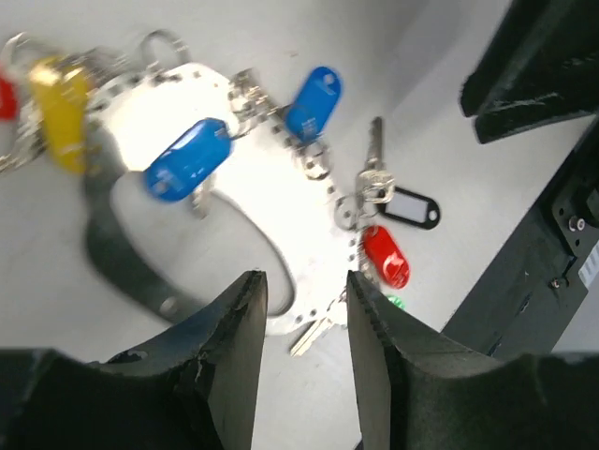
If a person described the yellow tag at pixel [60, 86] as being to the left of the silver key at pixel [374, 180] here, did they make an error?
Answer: no
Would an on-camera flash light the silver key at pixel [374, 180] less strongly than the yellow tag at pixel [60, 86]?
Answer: yes
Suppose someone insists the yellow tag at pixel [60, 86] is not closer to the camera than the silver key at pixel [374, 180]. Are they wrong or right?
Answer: wrong
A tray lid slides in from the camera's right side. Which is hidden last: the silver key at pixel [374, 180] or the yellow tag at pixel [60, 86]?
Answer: the yellow tag
